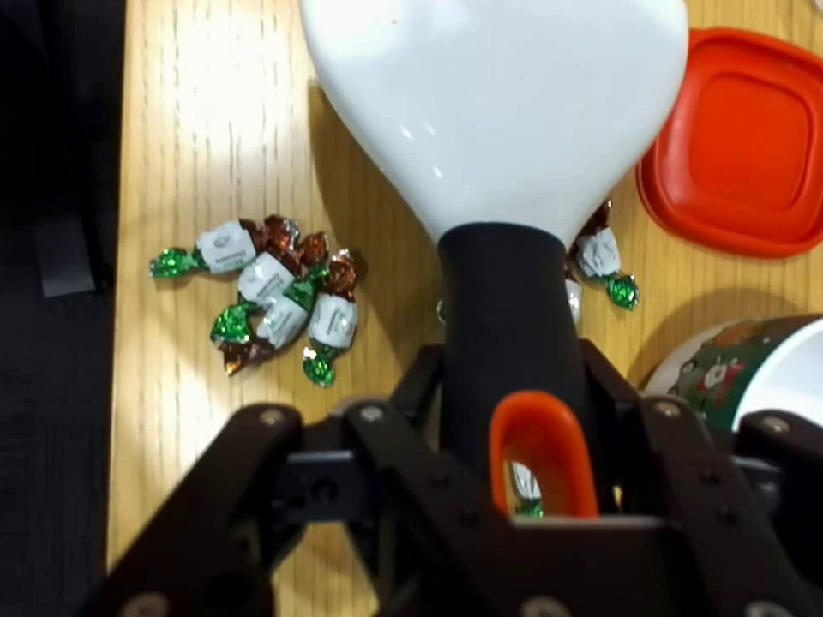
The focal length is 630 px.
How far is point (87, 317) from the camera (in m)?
0.982
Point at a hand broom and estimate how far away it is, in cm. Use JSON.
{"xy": [501, 104], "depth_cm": 18.9}
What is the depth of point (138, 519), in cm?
28.1
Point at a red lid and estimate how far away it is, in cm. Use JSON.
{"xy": [753, 142], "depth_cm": 32.6}
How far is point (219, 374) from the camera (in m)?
0.288
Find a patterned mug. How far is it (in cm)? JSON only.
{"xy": [723, 369], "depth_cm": 24.8}
